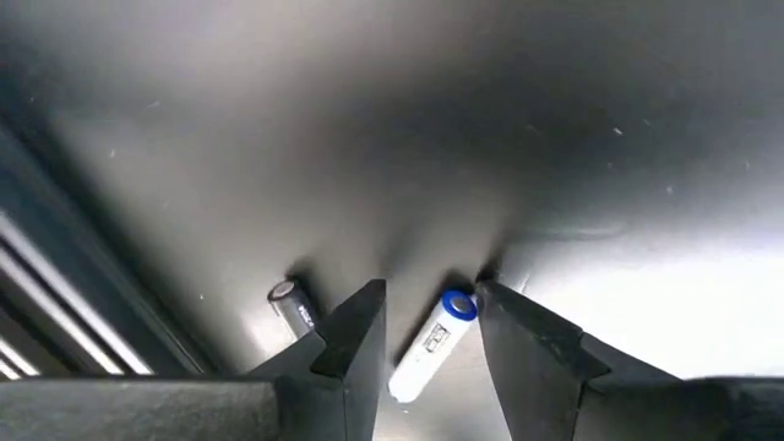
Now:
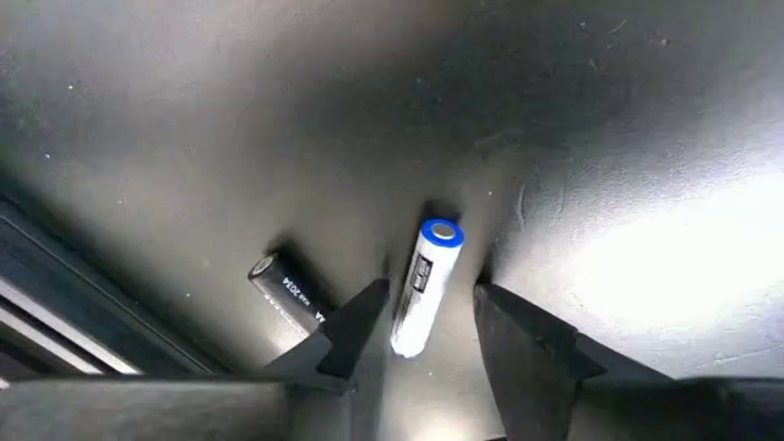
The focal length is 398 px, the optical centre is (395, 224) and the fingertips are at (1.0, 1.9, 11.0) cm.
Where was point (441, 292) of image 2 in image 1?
[447, 354]
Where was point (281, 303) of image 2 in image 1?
[293, 325]
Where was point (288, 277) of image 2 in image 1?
[304, 305]
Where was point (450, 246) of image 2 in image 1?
[464, 320]
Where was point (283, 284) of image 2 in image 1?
[298, 311]
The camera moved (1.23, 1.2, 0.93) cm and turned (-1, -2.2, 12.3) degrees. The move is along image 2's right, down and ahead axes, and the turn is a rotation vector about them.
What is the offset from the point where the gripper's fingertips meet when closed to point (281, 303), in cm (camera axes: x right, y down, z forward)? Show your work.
Match in image 1: (293, 325)
Lens distortion: small
Without the rotation = (293, 325) rotated by (1, 2.2, -12.3) degrees = (332, 334)
Disparity in x = 332 - 281 = 51 px
Pixels from centre = 332 - 395 = -63 px
Depth = (focal length * move right - pixels from centre * move ahead) / disparity = (398 * 1.23 - (-63) * 0.93) / 51 = (489.54 - (-58.59)) / 51 = 548.13 / 51 = 10.7 cm
Right of the camera = (x - centre x) * depth / focal length = (281 - 395) * 10.7 / 398 = -3.1 cm
Down from the camera = (y - centre y) * depth / focal length = (303 - 224) * 10.7 / 398 = 2.1 cm
From the fingertips = (right, down, depth) - fingertips = (-3.1, 2.1, 10.7) - (1.0, 1.9, 11.0) = (-4.1, 0.2, -0.3) cm
Between the fingers? maybe
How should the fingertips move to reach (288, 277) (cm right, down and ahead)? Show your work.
Match in image 1: (304, 305)
Lens distortion: small
Without the rotation = (304, 305) rotated by (1, 2.2, -12.3) degrees = (338, 313)
Disparity in x = 338 - 288 = 50 px
Pixels from centre = 338 - 395 = -57 px
Depth = (focal length * move right - pixels from centre * move ahead) / disparity = (398 * 1.23 - (-57) * 0.93) / 50 = (489.54 - (-53.01)) / 50 = 542.55 / 50 = 10.9 cm
Right of the camera = (x - centre x) * depth / focal length = (288 - 395) * 10.9 / 398 = -2.9 cm
Down from the camera = (y - centre y) * depth / focal length = (277 - 224) * 10.9 / 398 = 1.5 cm
From the fingertips = (right, down, depth) - fingertips = (-2.9, 1.5, 10.9) - (1.0, 1.9, 11.0) = (-3.9, -0.4, -0.1) cm
Between the fingers? maybe
